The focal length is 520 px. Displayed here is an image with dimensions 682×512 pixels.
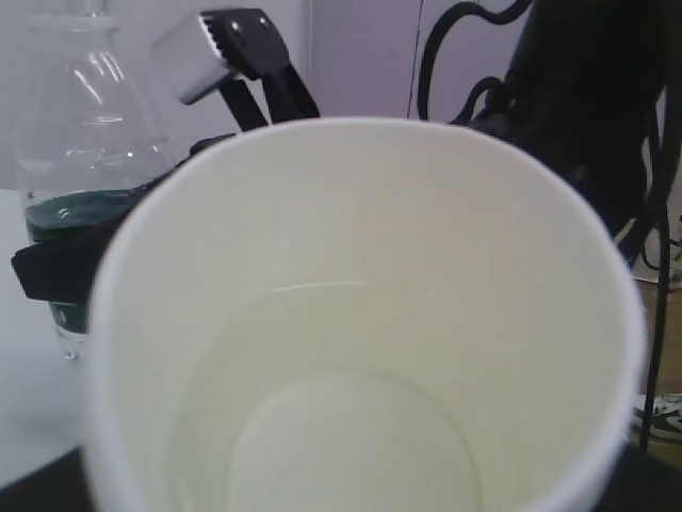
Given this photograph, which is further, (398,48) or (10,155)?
(398,48)

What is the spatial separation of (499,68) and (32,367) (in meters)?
1.75

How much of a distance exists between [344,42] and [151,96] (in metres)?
1.18

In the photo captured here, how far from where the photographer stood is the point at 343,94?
6.571ft

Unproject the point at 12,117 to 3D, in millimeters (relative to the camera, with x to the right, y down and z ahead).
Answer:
(-385, -141, 620)

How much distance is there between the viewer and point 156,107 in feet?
3.02

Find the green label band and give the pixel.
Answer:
(74, 214)

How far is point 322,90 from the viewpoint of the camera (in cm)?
202.1

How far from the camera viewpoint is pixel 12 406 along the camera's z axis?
284 millimetres

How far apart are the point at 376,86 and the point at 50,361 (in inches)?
70.31

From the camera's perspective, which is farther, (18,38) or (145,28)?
(145,28)

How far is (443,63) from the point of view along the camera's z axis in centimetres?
182.8

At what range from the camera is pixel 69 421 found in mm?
278

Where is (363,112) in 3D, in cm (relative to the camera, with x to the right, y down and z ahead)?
(8.7, -48.1, 200.2)

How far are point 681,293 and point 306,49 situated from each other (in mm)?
1635

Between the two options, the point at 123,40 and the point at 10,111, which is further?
the point at 123,40

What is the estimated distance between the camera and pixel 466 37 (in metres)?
1.77

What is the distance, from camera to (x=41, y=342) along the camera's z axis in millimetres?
332
